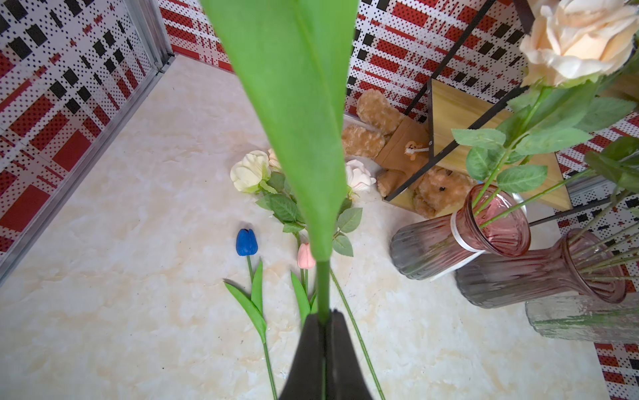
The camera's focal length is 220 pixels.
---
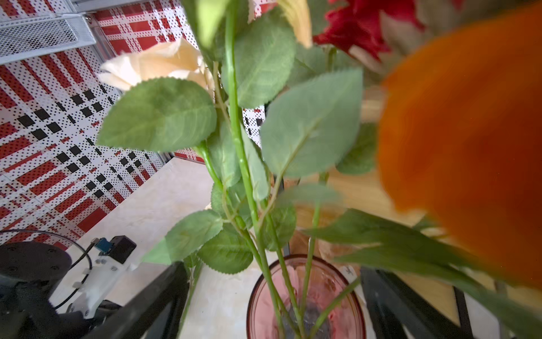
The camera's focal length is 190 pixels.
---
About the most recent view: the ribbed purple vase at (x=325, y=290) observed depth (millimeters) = 189
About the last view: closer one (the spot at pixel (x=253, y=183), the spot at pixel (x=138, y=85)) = spot at pixel (x=138, y=85)
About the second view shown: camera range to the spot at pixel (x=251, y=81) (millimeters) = 98
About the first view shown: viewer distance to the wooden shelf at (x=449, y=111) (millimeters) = 435
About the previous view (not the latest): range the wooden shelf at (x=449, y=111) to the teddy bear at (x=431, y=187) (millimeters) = 143
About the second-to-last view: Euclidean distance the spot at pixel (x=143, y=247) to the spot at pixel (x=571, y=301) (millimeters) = 798
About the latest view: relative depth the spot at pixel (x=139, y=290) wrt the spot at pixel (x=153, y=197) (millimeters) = -202
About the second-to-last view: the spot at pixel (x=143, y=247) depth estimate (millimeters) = 375
